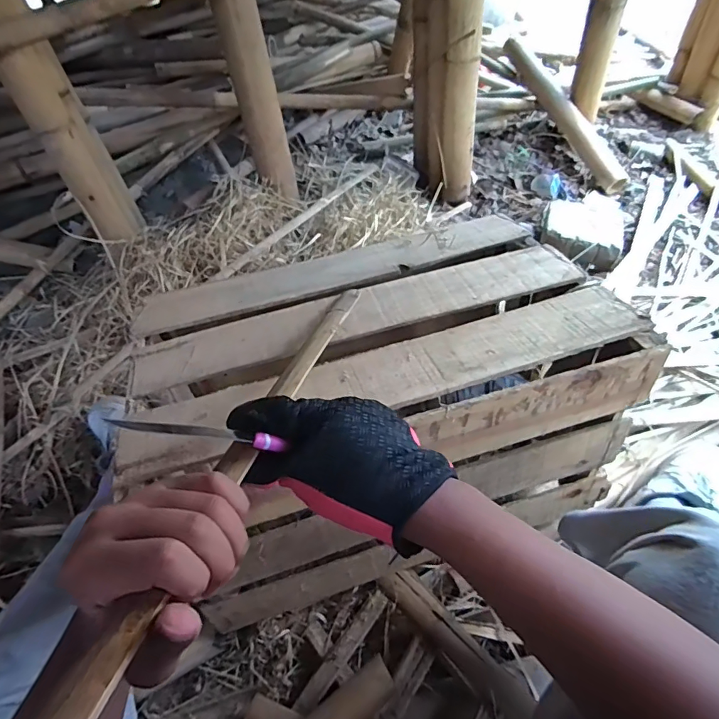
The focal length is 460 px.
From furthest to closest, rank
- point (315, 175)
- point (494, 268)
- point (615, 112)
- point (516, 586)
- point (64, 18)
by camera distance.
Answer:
point (615, 112) → point (315, 175) → point (64, 18) → point (494, 268) → point (516, 586)

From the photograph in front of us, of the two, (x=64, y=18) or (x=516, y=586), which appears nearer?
(x=516, y=586)

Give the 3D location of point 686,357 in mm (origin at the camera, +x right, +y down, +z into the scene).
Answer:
(666, -4, 933)

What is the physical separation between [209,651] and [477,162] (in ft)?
5.099

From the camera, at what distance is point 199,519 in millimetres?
231

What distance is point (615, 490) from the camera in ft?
2.555

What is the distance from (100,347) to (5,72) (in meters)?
0.559

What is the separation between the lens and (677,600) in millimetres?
298

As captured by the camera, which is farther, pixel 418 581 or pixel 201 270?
pixel 201 270

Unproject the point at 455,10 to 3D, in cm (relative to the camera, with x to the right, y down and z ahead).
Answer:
(22.9, -83.1, 108.9)

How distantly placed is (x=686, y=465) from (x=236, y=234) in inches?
41.18

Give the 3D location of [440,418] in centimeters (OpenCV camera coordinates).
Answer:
(8.3, 6.0, 47.1)

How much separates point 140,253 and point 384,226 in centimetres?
60.6

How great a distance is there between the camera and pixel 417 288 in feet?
2.014

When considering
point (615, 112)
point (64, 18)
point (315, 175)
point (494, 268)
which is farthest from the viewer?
point (615, 112)

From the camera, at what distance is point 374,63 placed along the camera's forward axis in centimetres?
170.8

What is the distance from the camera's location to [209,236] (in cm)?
111.6

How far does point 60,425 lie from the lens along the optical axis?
3.113 feet

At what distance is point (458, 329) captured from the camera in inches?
21.77

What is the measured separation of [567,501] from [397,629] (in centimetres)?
31.8

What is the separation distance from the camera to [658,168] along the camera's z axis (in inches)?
58.59

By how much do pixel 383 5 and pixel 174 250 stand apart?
1525mm

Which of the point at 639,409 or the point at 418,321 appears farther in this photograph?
the point at 639,409
